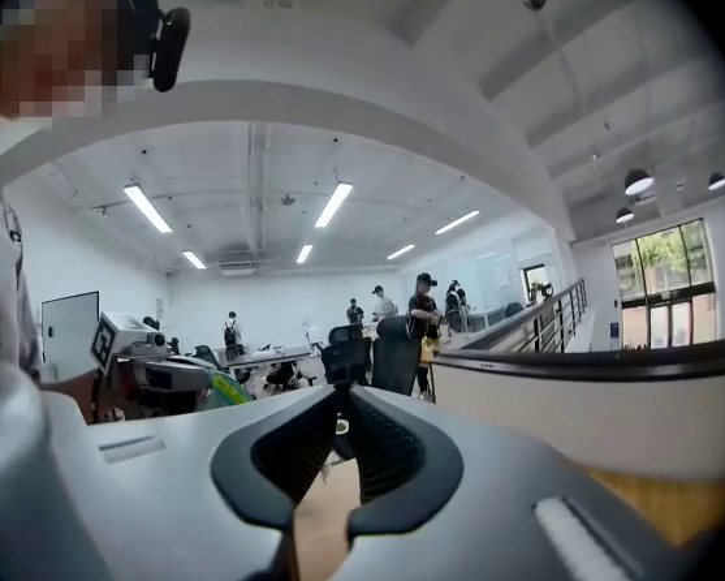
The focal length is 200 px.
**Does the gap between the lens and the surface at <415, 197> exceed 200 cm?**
yes

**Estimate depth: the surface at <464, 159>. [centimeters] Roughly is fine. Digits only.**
121

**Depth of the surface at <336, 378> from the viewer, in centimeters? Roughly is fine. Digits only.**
159

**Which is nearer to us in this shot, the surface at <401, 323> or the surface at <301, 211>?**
surface at <401, 323>

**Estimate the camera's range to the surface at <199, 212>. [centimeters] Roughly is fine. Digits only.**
283

